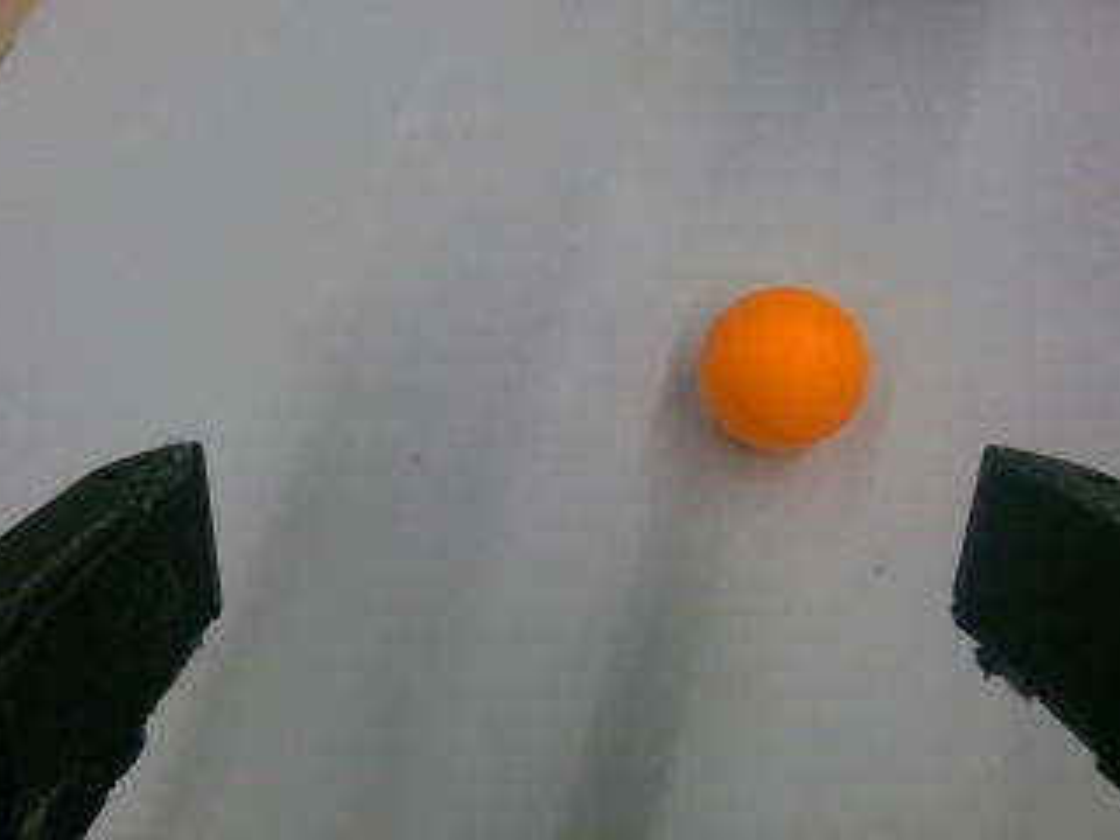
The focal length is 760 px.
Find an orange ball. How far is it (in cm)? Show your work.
Pixel: (785, 369)
Edge pixels: (698, 369), (869, 369)
Span in the image = 869 − 698 = 171 px
Real span ≈ 3.9 cm
Distance from the camera = focal length × real span / span in the image = 760 × 3.9 / 171 = 17.3 cm
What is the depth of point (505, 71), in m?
0.27
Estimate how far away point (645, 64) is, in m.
0.26
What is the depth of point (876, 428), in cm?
20.0
